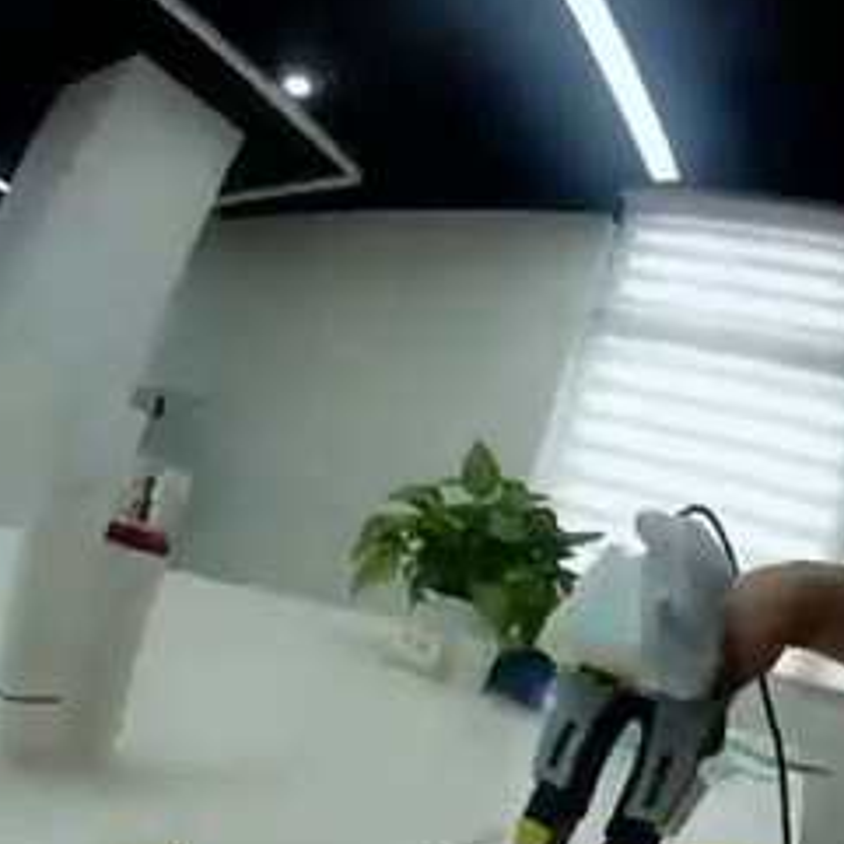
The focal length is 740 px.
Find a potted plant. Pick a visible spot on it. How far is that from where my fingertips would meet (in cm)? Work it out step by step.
Where the fingertips would meet: at (405, 803), depth: about 12.4 cm
Potted plant: at (478, 548), depth: about 114.5 cm
Ahead = object depth - fingertip depth = 114.5 - 12.4 = 102.1 cm
Right of the fingertips: about 9.2 cm
Down from the fingertips: about -0.4 cm
Total distance = sqrt(ahead^2 + right^2 + down^2) = sqrt(102.1^2 + 9.2^2 + (-0.4)^2) = 102.5 cm
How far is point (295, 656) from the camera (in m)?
0.90
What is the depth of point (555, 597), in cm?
115.3
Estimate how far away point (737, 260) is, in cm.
258.0
